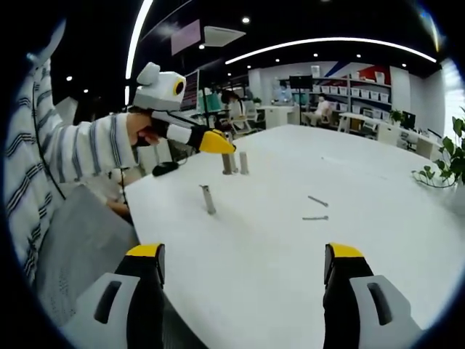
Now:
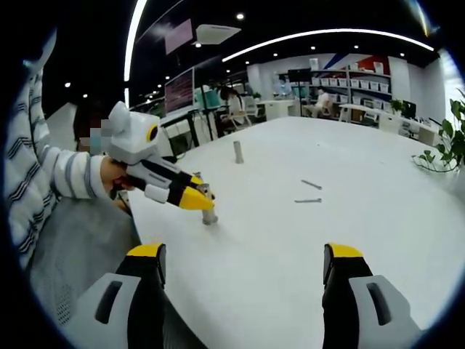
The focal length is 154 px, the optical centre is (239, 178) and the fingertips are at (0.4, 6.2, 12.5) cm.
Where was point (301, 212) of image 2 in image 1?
[308, 228]
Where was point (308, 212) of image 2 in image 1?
[315, 229]
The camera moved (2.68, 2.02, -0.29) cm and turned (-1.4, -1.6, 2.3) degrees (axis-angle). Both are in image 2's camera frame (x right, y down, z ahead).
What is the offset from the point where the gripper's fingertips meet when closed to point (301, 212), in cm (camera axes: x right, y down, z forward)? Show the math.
In image 1: (308, 228)
Lens distortion: too large to triangulate
Depth ≈ 24.6 cm
Right of the camera ≈ 10.6 cm
Down from the camera ≈ 5.9 cm
From the fingertips = (right, down, depth) - fingertips = (10.6, 5.9, 24.6) - (0.4, 6.2, 12.5) = (10.2, -0.3, 12.1) cm
Between the fingers? no
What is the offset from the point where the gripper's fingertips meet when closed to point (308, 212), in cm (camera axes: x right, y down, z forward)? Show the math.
In image 1: (315, 229)
Lens distortion: too large to triangulate
Depth ≈ 24.2 cm
Right of the camera ≈ 11.8 cm
Down from the camera ≈ 5.9 cm
From the fingertips = (right, down, depth) - fingertips = (11.8, 5.9, 24.2) - (0.4, 6.2, 12.5) = (11.4, -0.3, 11.7) cm
Between the fingers? no
